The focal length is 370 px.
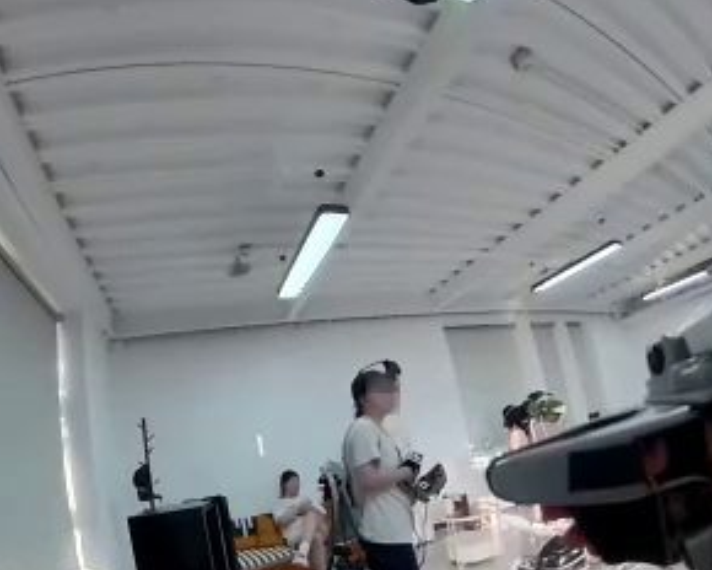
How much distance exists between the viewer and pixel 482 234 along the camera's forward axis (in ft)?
13.161

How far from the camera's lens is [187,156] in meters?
2.148

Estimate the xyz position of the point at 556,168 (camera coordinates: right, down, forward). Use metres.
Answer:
(1.637, -1.022, 3.142)

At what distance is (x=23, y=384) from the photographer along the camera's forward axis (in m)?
1.628

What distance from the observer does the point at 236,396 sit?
3747 millimetres

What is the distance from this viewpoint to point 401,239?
3.783 metres

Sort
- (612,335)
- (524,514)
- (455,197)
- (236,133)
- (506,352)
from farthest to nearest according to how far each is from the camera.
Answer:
(612,335) > (506,352) > (524,514) > (455,197) > (236,133)

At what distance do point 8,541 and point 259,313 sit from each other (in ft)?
11.081

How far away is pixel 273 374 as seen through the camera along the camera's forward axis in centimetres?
403.3

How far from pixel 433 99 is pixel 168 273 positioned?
2525 mm

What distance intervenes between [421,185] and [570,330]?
16.011 ft

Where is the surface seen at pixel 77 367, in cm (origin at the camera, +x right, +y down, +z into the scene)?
(-217.2, 51.1, 237.2)

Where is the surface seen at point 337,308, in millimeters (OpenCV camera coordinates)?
(-219, 277, 4651)

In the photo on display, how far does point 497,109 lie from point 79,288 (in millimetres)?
3195

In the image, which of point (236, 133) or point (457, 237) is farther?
point (457, 237)

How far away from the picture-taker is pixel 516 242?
406.7 centimetres

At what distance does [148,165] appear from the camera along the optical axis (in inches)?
82.48

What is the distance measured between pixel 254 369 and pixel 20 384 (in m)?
2.568

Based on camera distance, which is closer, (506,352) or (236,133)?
(236,133)

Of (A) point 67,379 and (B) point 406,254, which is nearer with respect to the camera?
(A) point 67,379

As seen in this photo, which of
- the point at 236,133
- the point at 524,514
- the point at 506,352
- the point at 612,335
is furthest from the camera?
the point at 612,335

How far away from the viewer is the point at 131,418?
318.4cm

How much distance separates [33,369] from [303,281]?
214.8cm
